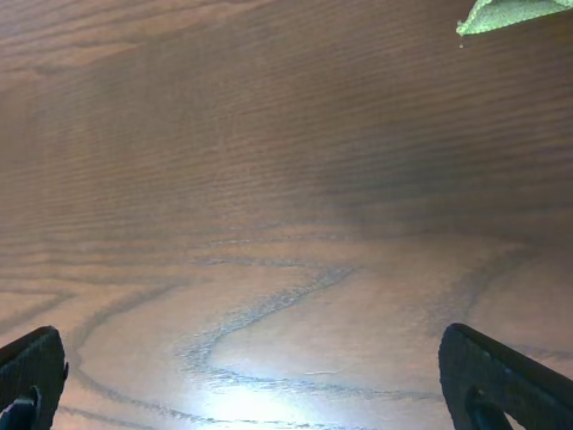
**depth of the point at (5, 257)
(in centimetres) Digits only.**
27.5

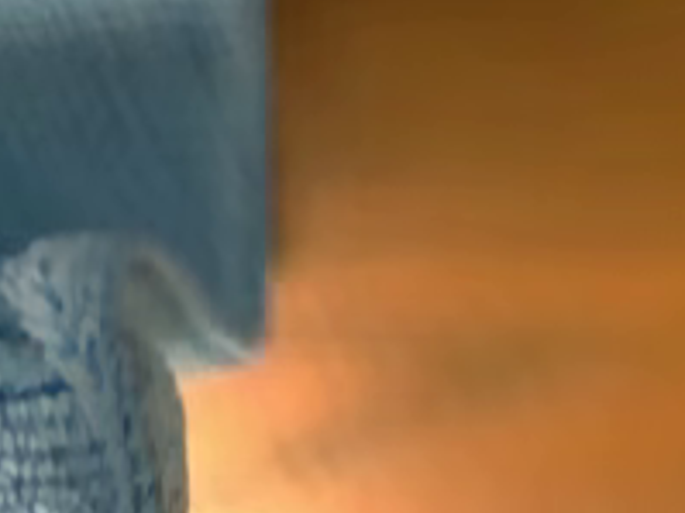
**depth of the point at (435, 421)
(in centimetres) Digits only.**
17.6

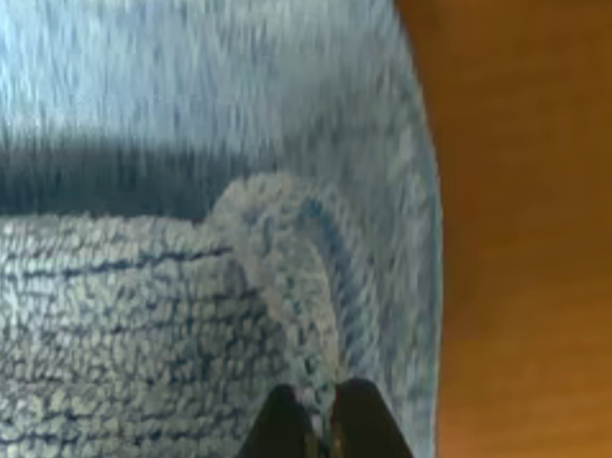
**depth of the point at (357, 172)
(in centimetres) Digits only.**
14.2

